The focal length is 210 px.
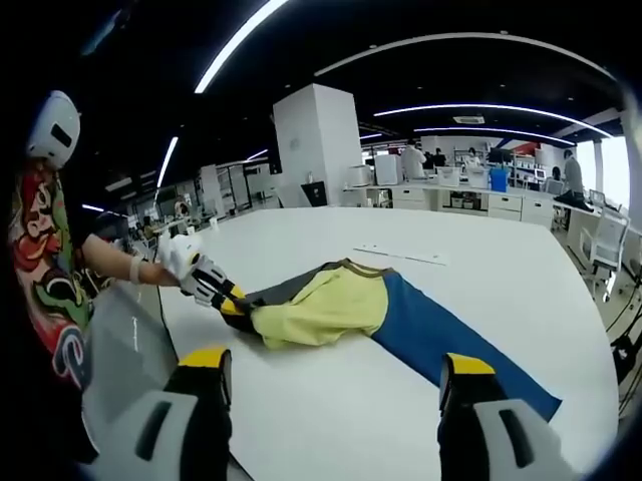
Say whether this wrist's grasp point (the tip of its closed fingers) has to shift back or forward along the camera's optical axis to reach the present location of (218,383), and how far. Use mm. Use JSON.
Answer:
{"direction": "back", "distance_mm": 59}

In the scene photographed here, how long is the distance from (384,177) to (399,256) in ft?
7.44

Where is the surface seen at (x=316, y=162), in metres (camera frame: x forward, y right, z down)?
(3.006, -0.244, -1.417)

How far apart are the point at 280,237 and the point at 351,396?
2.636 feet

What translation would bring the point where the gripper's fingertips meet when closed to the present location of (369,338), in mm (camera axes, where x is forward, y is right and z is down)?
(190, 48, 77)

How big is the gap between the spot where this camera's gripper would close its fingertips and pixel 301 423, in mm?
164

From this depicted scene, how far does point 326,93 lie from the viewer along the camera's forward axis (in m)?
2.68

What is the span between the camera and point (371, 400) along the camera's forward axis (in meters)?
0.21

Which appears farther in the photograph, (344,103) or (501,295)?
(344,103)

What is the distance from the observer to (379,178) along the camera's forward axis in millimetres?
2607

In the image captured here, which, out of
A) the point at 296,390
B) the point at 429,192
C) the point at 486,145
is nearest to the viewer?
the point at 296,390

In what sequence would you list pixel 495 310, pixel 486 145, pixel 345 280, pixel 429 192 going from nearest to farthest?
1. pixel 495 310
2. pixel 345 280
3. pixel 429 192
4. pixel 486 145

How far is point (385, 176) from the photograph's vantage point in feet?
8.34

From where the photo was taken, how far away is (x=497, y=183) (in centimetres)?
177.2

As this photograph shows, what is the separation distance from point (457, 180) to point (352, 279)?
7.400 feet

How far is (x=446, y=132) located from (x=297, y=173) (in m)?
5.19

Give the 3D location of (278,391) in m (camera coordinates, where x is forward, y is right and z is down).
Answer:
(0.238, -0.074, 0.185)

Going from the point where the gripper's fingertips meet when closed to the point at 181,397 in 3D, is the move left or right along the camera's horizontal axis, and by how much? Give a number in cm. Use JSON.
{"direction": "left", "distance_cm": 7.0}

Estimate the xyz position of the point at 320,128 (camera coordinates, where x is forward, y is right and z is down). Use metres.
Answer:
(2.741, -0.179, -1.891)

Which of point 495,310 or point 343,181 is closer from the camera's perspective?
point 495,310

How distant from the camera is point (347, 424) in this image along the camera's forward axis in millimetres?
185

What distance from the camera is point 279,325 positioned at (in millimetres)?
304

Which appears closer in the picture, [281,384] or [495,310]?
[281,384]

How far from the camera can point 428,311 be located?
0.34 m

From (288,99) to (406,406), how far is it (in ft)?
12.99

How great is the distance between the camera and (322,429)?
181 millimetres

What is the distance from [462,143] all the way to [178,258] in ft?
23.74
